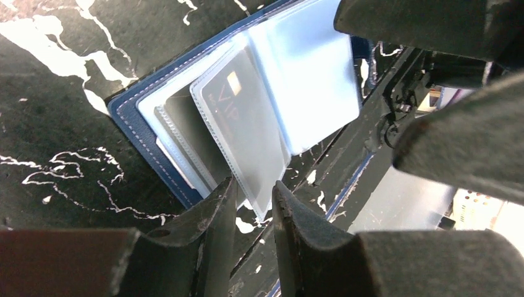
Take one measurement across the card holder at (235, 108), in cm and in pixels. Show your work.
Actual span ≈ 14.3 cm
Edge pixels: (159, 175), (351, 58)
Apparent span = √((351 - 159)² + (175 - 58)²) = 225 px
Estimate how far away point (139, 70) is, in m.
0.128
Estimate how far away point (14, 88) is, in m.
0.102
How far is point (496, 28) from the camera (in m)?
0.109
